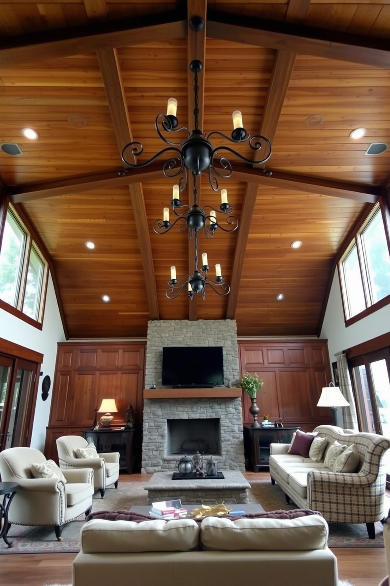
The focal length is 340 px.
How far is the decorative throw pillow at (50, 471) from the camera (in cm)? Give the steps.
Edge pixels: (30, 470), (64, 476)
Actual span ≈ 37.1 cm
Apparent span = √((64 − 30)² + (476 − 470)²) = 35 px
Depth = focal length × actual span ÷ apparent span = 340 × 37.1 ÷ 35 = 360.4 cm
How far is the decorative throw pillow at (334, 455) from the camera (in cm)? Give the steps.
Edge pixels: (340, 443), (325, 467)
Actual span ≈ 34.2 cm
Apparent span = √((340 − 325)² + (467 − 443)²) = 28 px
Depth = focal length × actual span ÷ apparent span = 340 × 34.2 ÷ 28 = 415.3 cm
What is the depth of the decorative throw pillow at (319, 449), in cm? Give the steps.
Edge pixels: (322, 437), (312, 461)
Actual span ≈ 35.5 cm
Apparent span = √((322 − 312)² + (461 − 437)²) = 26 px
Depth = focal length × actual span ÷ apparent span = 340 × 35.5 ÷ 26 = 464.2 cm
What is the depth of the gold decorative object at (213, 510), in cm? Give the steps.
Edge pixels: (190, 514), (230, 509)
Actual span ≈ 33.8 cm
Apparent span = √((230 − 190)² + (514 − 509)²) = 40 px
Depth = focal length × actual span ÷ apparent span = 340 × 33.8 ÷ 40 = 287.3 cm
